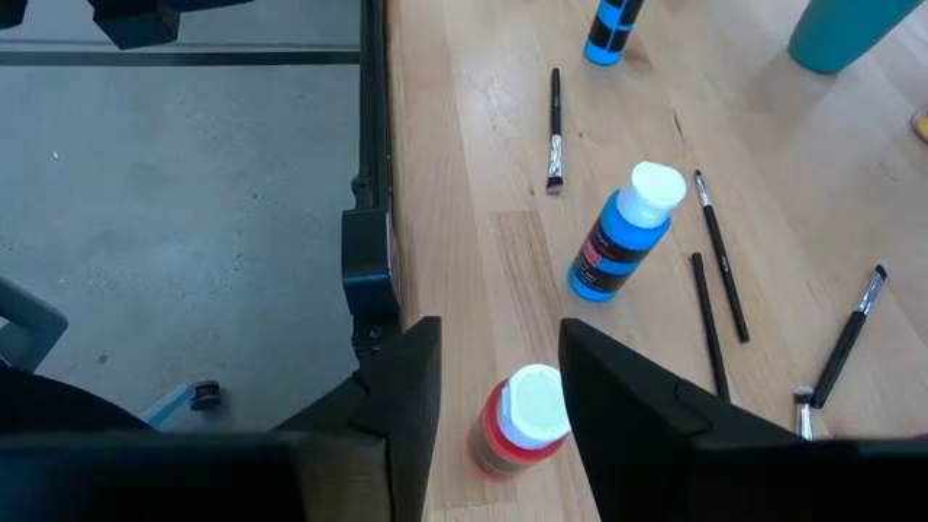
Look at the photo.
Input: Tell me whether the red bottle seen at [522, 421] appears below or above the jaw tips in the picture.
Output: Below
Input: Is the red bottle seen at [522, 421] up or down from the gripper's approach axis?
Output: Down
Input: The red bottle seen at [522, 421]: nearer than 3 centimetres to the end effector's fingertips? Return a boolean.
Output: False
